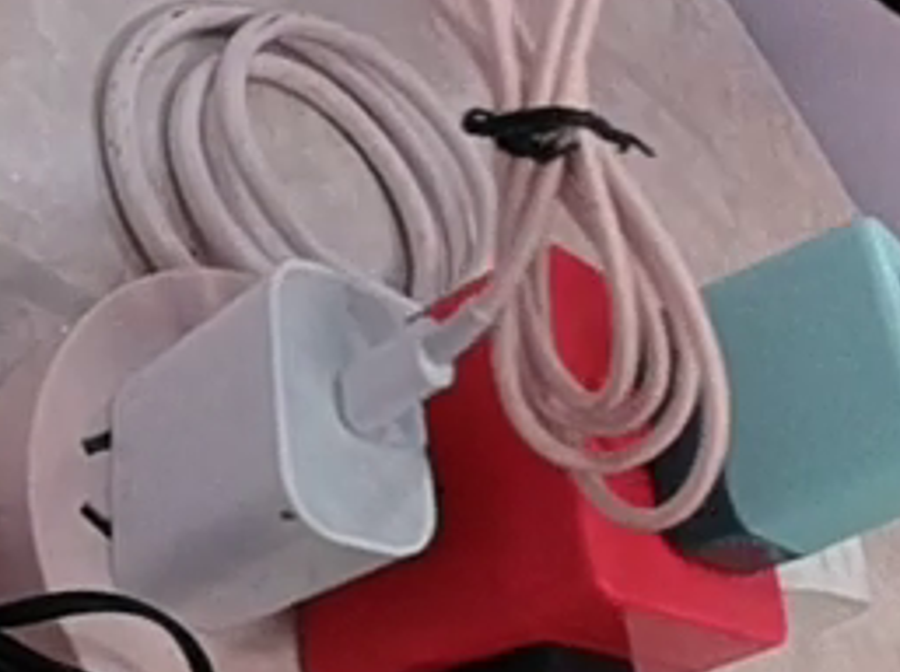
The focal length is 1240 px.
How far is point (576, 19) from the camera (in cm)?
14.9
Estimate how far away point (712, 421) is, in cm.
14.4
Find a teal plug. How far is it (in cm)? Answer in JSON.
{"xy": [849, 439], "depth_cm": 16.3}
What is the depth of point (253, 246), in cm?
27.2
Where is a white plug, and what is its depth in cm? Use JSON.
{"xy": [257, 502], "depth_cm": 15.9}
